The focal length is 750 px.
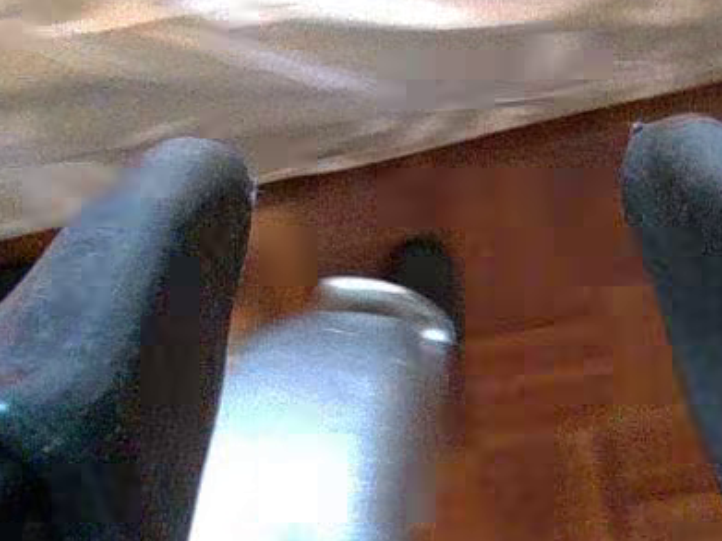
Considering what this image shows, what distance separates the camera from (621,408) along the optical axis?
0.689 metres

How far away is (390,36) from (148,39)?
0.095 m

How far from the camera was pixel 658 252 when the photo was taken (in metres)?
0.089

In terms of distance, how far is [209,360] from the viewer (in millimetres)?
84

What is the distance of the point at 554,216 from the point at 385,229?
0.524ft

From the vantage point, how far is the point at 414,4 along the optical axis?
28.8cm

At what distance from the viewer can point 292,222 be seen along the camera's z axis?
2.320ft

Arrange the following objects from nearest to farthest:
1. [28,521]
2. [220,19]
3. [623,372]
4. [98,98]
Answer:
[28,521] → [220,19] → [98,98] → [623,372]

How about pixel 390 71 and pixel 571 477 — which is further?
pixel 571 477

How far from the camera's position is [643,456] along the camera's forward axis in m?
0.691

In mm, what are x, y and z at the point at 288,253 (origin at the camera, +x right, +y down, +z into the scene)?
(-69, -16, 712)

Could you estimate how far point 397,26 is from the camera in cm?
29.8

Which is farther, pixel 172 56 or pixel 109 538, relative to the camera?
pixel 172 56

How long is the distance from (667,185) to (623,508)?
27.40 inches

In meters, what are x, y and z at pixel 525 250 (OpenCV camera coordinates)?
(0.153, -0.019, 0.682)

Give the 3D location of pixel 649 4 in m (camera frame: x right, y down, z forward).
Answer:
(0.128, -0.119, 0.314)

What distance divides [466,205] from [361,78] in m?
0.362

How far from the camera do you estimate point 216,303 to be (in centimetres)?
8.8

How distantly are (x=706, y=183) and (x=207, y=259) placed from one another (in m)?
0.054

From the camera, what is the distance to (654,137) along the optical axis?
0.089 metres

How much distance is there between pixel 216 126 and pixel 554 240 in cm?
39.8

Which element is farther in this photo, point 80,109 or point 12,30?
point 80,109

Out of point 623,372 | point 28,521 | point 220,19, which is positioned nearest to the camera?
point 28,521
